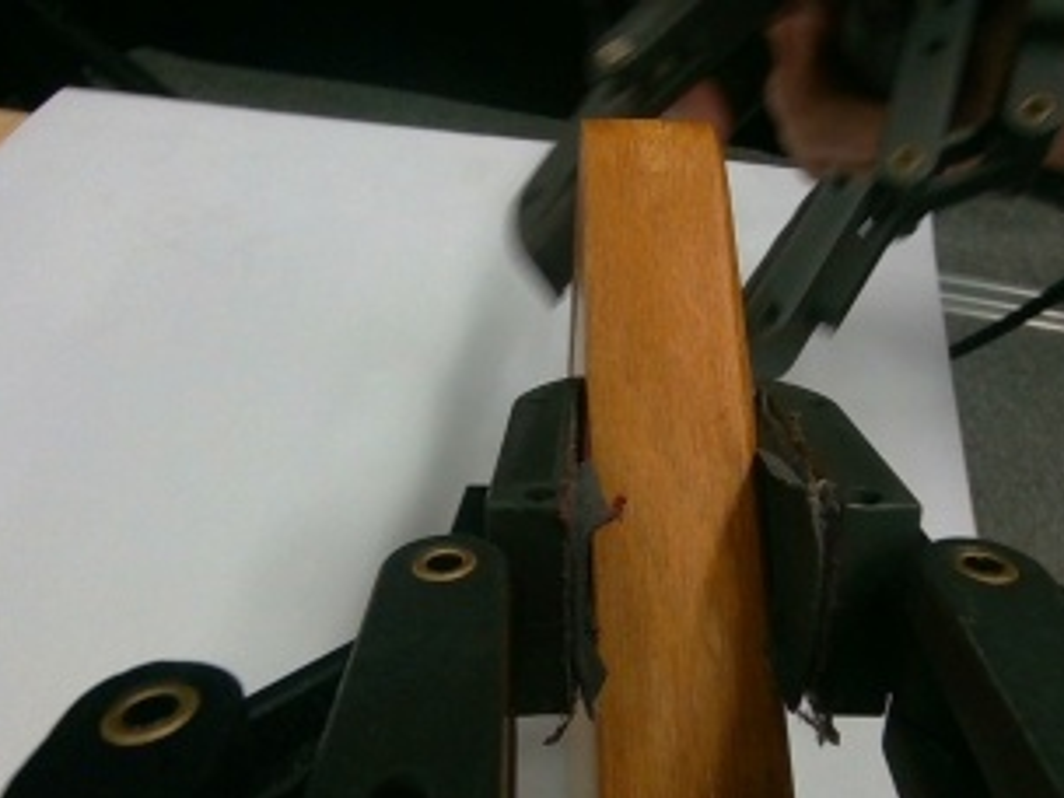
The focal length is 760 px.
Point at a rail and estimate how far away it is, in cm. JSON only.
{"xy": [652, 264], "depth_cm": 10.3}
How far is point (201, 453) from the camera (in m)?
0.302
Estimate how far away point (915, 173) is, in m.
0.134
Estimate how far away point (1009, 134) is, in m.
0.135
